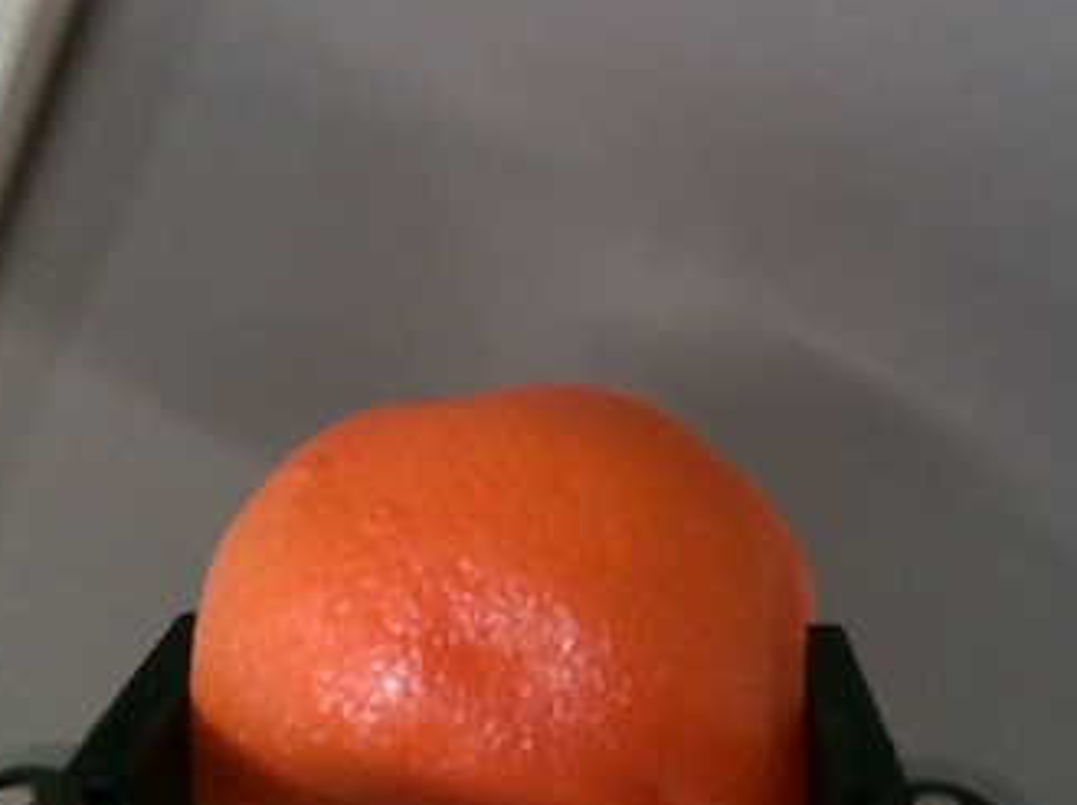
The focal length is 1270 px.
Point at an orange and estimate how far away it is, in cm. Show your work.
Location: (502, 620)
Edges: (191, 698), (800, 698)
Size in pixels = 800 - 191 = 609 px
True size ≈ 6.4 cm
Distance from the camera = focal length · true size / size in pixels = 1270 · 6.4 / 609 = 13.3 cm
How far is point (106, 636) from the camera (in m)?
0.279
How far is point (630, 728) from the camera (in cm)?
12.0
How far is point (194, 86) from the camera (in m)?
0.239
